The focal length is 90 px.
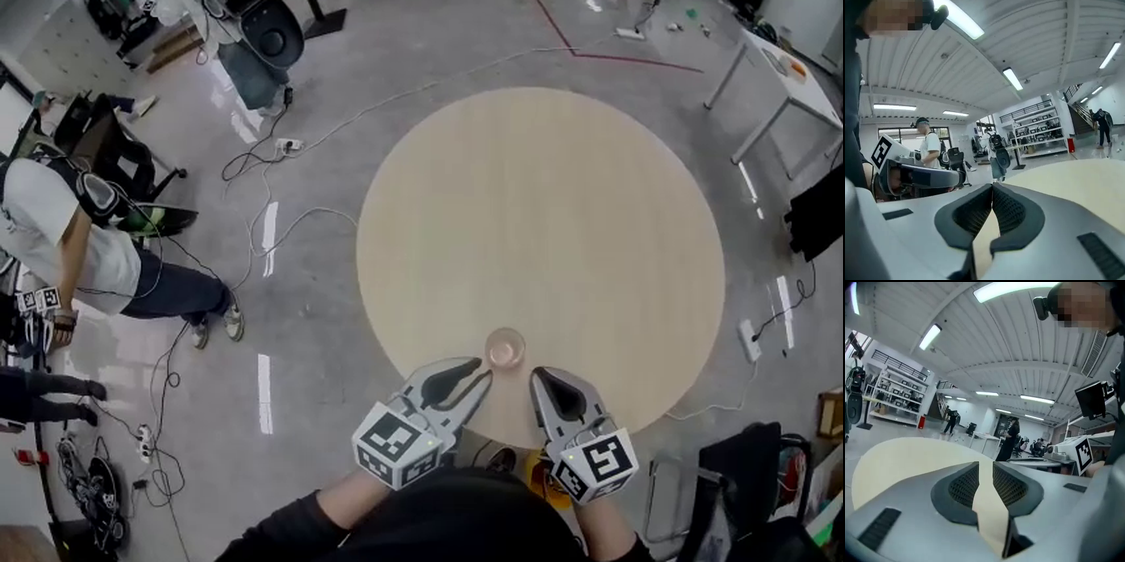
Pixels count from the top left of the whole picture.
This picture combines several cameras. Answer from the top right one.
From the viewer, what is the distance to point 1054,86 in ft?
9.640

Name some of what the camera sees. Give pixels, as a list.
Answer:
- table (1102, 172)

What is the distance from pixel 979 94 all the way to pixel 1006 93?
1136 millimetres

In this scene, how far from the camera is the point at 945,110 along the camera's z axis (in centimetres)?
313.7

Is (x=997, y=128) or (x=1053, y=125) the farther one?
(x=997, y=128)

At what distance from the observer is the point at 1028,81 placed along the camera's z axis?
7.411 feet

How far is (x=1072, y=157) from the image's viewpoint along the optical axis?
2087mm

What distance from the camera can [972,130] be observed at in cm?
553.0

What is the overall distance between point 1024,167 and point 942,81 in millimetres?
3553

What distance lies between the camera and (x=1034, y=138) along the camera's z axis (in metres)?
3.611

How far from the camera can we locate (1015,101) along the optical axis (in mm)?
4193

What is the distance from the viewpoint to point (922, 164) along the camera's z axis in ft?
0.645

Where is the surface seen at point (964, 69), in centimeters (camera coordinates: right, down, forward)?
(-52.4, -171.6, 185.3)

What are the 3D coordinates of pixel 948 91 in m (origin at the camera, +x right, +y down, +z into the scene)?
(-1.172, -1.538, 2.563)

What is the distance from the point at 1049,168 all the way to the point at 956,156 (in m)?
2.088

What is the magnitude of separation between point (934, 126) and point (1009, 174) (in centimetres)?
428.8

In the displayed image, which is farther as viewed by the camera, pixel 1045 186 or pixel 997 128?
pixel 997 128

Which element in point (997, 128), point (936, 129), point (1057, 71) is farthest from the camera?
point (997, 128)
